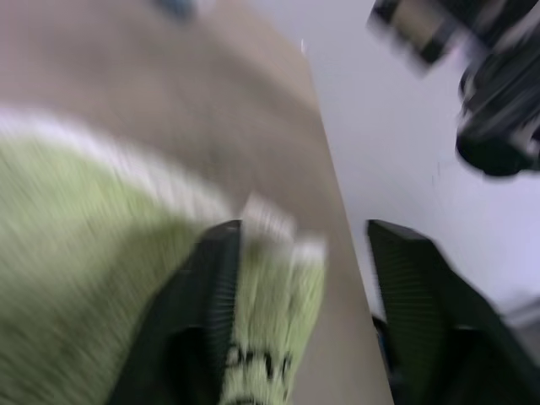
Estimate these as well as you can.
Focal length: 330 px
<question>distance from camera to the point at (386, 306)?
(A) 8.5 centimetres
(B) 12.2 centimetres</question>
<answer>A</answer>
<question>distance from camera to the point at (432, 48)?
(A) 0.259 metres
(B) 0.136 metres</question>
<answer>B</answer>
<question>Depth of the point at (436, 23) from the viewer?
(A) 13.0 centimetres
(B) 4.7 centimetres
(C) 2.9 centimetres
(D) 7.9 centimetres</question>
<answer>A</answer>
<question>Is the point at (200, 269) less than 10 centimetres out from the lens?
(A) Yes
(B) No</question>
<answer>A</answer>
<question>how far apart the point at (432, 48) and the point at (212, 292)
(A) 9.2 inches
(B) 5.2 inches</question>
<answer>B</answer>
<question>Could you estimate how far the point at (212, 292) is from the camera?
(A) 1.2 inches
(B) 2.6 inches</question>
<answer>B</answer>
